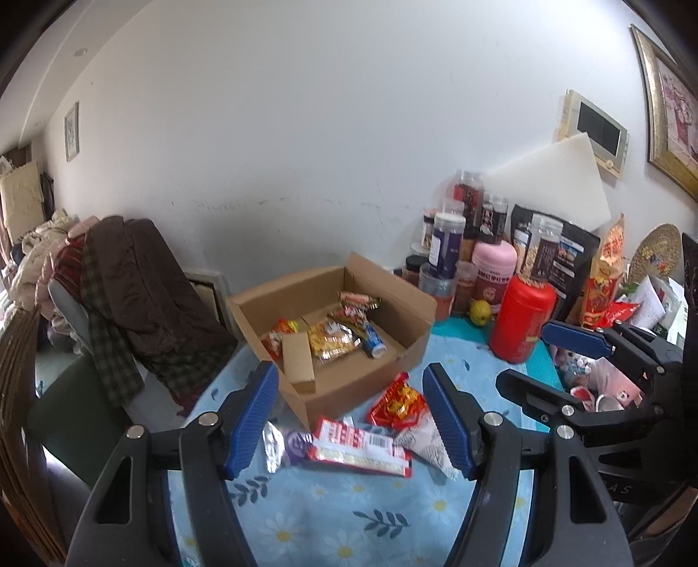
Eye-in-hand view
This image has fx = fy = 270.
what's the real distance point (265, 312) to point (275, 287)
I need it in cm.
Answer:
5.1 centimeters
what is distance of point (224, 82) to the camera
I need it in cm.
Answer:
54.5 centimeters
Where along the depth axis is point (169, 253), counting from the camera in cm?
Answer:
75.8 centimeters
